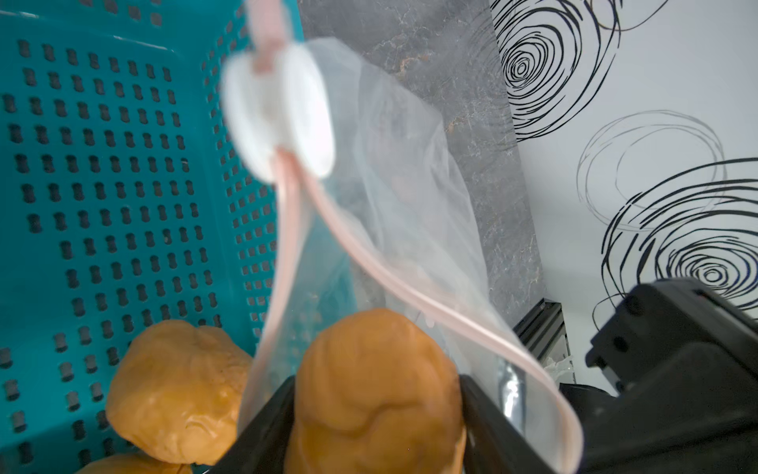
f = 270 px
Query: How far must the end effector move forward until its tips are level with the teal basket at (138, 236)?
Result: 3.5 inches
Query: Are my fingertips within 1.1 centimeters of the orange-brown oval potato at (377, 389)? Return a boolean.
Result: false
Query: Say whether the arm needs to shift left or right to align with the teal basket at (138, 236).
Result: left
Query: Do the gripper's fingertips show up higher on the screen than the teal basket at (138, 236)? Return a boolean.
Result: false
